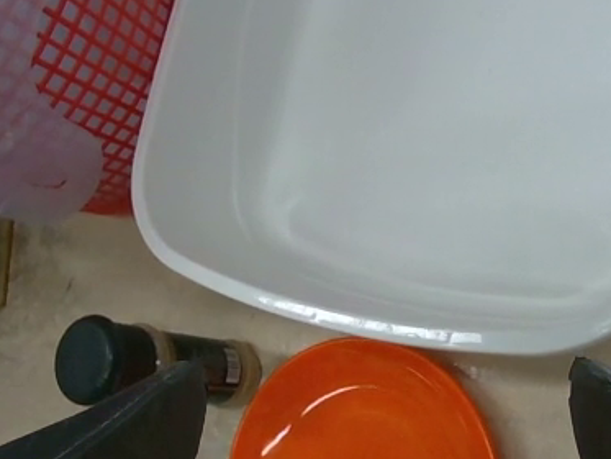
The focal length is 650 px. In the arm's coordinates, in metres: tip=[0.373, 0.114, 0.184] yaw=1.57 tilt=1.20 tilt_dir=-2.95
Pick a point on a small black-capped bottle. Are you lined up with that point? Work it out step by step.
Small black-capped bottle: at (105, 356)
Going straight down, the gripper lands at: (555, 426)
Error right in the picture ≈ -0.166 m
Error up in the picture ≈ 0.029 m
Picture right, in the arm's axes = (cos(yaw), sin(yaw)) = (cos(1.57), sin(1.57)) = (0.001, 1.000)
Picture up, in the arm's axes = (-sin(yaw), cos(yaw)) = (-1.000, 0.001)
Move = error right × picture right + error up × picture up = -0.166 × (0.001, 1.000) + 0.029 × (-1.000, 0.001) = (-0.029, -0.166) m
Goal = tip + move = (0.373, 0.114) + (-0.029, -0.166) = (0.344, -0.052) m
Distance to move = √((-0.029)² + (-0.166)²) = 0.169 m
Lined up (within 0.02 m)? 0.169 ≥ 0.02, so no
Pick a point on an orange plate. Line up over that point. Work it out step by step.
Orange plate: at (356, 409)
Going straight down, the gripper lands at: (555, 426)
Error right in the picture ≈ -0.098 m
Error up in the picture ≈ 0.013 m
Picture right, in the arm's axes = (cos(yaw), sin(yaw)) = (cos(1.57), sin(1.57)) = (0.001, 1.000)
Picture up, in the arm's axes = (-sin(yaw), cos(yaw)) = (-1.000, 0.001)
Move = error right × picture right + error up × picture up = -0.098 × (0.001, 1.000) + 0.013 × (-1.000, 0.001) = (-0.013, -0.098) m
Goal = tip + move = (0.373, 0.114) + (-0.013, -0.098) = (0.360, 0.016) m
Distance to move = √((-0.013)² + (-0.098)²) = 0.099 m
Lined up to begin with (within 0.02 m)? 0.099 ≥ 0.02, so no
